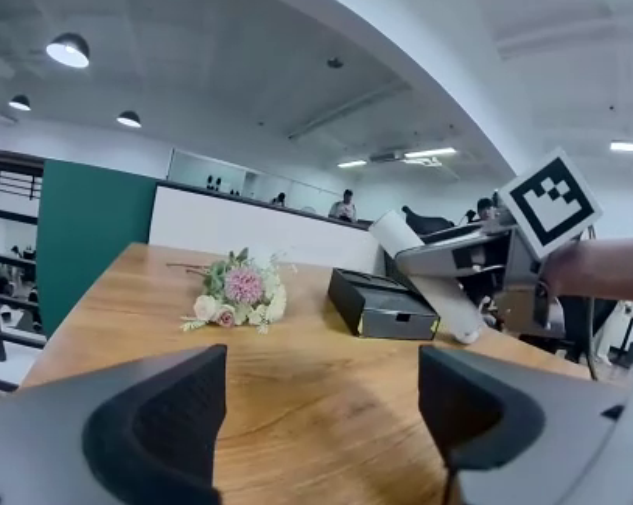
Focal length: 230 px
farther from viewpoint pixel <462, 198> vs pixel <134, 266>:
Pixel <462, 198>.
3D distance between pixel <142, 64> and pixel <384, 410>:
549 centimetres.
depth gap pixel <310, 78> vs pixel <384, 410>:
302 centimetres.
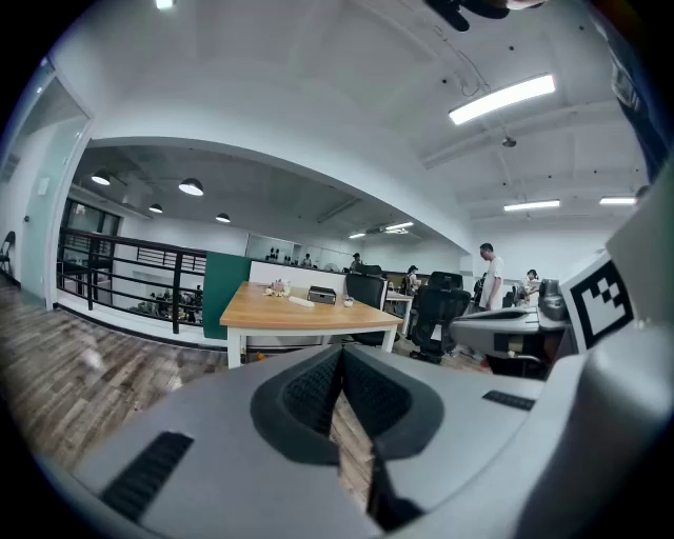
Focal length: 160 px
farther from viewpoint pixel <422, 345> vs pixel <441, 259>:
Pixel <441, 259>.
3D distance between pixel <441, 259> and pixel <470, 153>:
334 centimetres.
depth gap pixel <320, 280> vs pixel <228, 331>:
123 centimetres.
